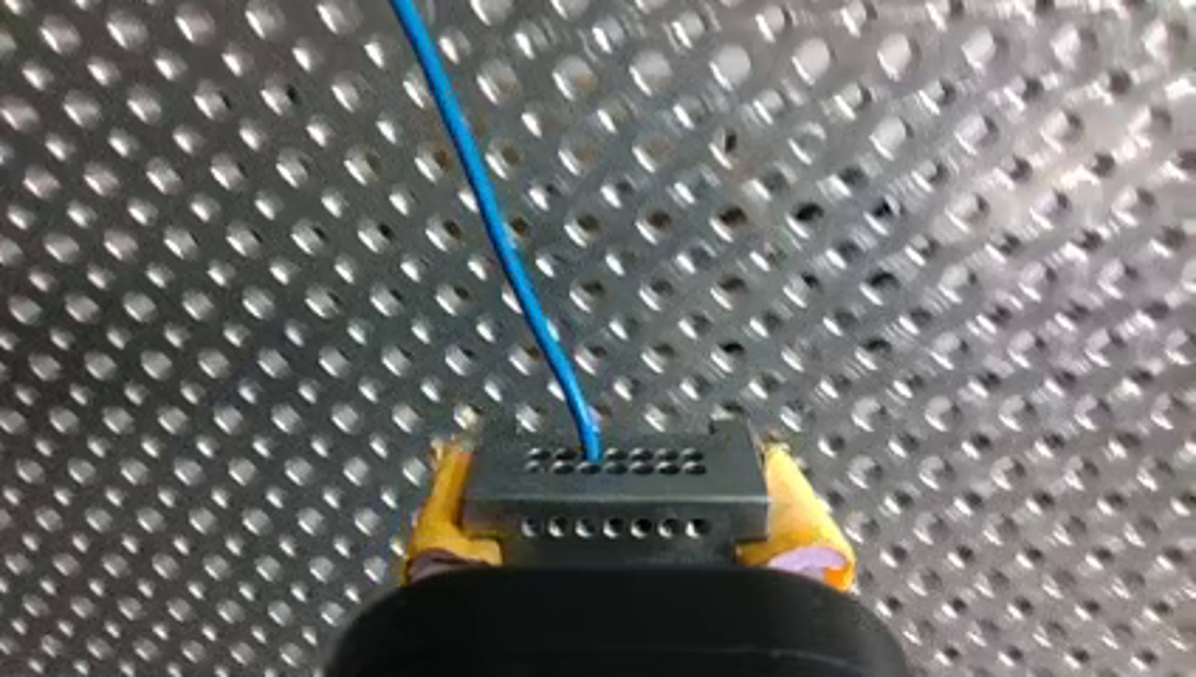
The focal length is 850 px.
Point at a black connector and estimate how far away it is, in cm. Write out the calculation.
Position in the image: (613, 475)
Edge pixels: (464, 491), (765, 495)
Apparent size = √((765 − 464)² + (495 − 491)²) = 301 px
Actual size ≈ 4.0 cm
Distance = focal length × actual size / apparent size = 850 × 4.0 / 301 = 11.3 cm
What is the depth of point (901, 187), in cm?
22.1
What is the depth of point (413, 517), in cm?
28.5
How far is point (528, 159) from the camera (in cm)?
23.0
